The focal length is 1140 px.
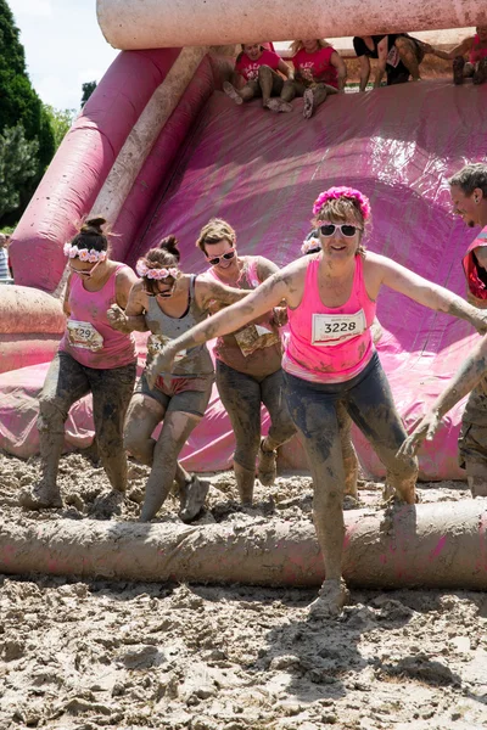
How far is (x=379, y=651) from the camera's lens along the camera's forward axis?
13.8 ft

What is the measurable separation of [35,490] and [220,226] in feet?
5.74

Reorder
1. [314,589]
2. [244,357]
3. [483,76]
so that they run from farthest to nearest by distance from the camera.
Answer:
[483,76]
[244,357]
[314,589]

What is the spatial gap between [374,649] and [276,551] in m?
0.85

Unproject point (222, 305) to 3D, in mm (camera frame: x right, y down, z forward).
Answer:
(-109, -302, 5812)

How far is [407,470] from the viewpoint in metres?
4.79

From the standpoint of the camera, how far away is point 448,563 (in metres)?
4.72

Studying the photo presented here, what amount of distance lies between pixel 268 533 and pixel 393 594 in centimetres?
62

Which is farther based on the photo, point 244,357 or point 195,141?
point 195,141

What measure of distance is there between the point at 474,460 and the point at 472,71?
246 inches

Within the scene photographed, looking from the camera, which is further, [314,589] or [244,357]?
[244,357]

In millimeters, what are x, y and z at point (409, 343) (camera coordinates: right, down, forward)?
(1185, -152, 8109)

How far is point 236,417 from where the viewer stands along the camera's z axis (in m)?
6.12

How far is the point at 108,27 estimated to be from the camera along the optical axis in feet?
35.6

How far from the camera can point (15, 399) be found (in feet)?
27.1

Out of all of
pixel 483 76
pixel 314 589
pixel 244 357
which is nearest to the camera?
pixel 314 589

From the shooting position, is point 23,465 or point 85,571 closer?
point 85,571

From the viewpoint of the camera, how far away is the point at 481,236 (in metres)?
4.77

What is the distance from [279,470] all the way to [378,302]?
173 cm

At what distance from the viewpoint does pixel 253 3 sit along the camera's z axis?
33.4 ft

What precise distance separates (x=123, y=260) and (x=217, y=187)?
3.67 ft

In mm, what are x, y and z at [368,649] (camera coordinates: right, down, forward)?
(465, 1060, 4238)

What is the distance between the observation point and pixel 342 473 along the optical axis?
15.1ft
